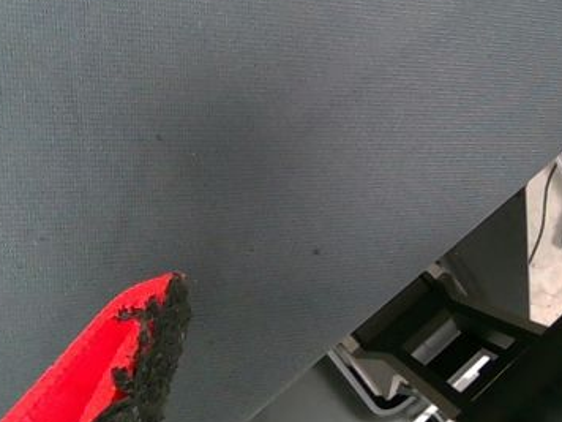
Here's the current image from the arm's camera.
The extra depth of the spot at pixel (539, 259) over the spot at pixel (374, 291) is 1181 millimetres.
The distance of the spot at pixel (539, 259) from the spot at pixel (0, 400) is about 1378 millimetres.
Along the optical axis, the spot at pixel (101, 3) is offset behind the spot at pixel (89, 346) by 68 millimetres.
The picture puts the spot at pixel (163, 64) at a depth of 155 millimetres.
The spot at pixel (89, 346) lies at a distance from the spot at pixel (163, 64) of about 92 millimetres.
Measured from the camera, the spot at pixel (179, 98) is 158 millimetres away.
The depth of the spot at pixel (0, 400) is 163 millimetres.
